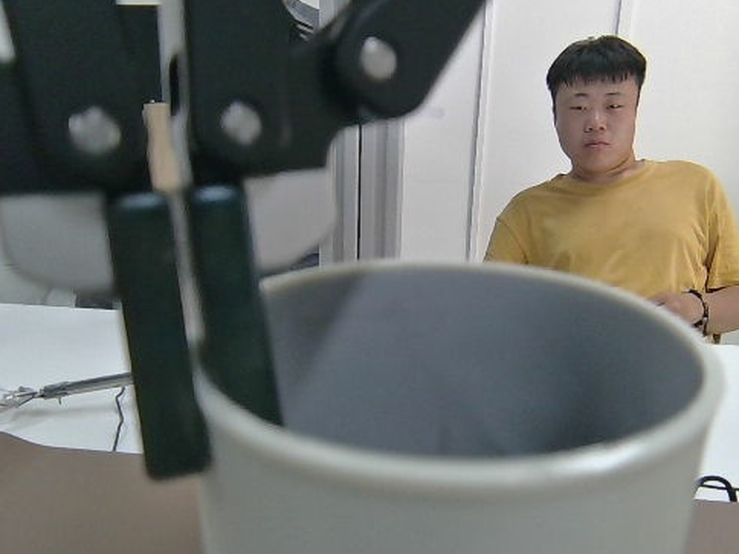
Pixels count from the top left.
(1) What's the depth to the spot at 724,196? Reply in plain English.
Solution: The spot at 724,196 lies at roughly 150.8 centimetres from the camera.
(2) Of the spot at 597,261 and the spot at 496,496, which has the smaller depth? Reply in plain English.
Solution: Between the spot at 597,261 and the spot at 496,496, the one closer to the camera is the spot at 496,496.
(3) How far is the spot at 46,283 from me, looking through this camera? Reply in plain English.
Solution: The distance between the camera and the spot at 46,283 comes out to 10.5 centimetres.
